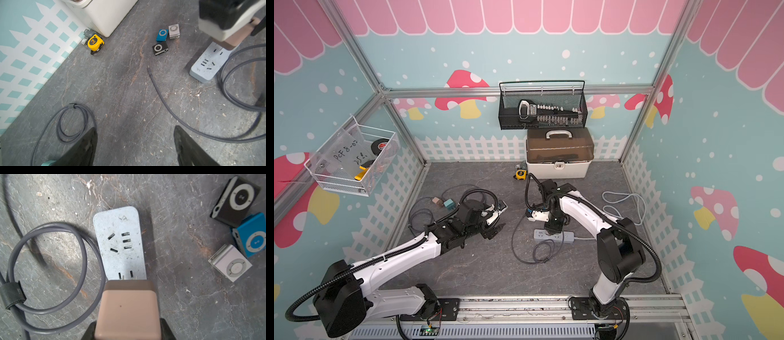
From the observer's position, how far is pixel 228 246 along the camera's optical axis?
0.532ft

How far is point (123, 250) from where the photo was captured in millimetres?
135

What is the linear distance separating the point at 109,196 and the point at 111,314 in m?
0.11

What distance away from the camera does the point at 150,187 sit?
0.14 metres

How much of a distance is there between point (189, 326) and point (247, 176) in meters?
0.19

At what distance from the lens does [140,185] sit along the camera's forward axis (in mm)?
140

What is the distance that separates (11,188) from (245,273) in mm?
296

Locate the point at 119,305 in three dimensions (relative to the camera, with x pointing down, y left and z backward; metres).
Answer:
(0.030, 0.009, -0.089)

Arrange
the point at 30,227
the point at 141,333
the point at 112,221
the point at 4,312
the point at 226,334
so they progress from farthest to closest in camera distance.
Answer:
1. the point at 226,334
2. the point at 4,312
3. the point at 30,227
4. the point at 112,221
5. the point at 141,333

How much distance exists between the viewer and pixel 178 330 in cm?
21.4

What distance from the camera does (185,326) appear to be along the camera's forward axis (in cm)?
21.3

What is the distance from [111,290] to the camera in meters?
0.10

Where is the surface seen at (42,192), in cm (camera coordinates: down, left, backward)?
(-6.5, 9.8, -13.6)

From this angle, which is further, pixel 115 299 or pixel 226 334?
pixel 226 334

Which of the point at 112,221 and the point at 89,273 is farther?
the point at 89,273

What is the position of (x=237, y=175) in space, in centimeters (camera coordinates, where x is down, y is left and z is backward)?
(-7.8, -10.7, -14.3)

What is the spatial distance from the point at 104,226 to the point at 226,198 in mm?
124

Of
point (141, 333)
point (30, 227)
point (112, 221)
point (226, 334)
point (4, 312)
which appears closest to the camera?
point (141, 333)

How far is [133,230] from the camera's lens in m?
0.13

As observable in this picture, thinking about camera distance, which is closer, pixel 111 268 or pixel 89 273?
pixel 111 268

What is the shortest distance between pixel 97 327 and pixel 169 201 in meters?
0.13

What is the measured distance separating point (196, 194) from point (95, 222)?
11.0 cm

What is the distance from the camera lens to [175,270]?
6.96 inches
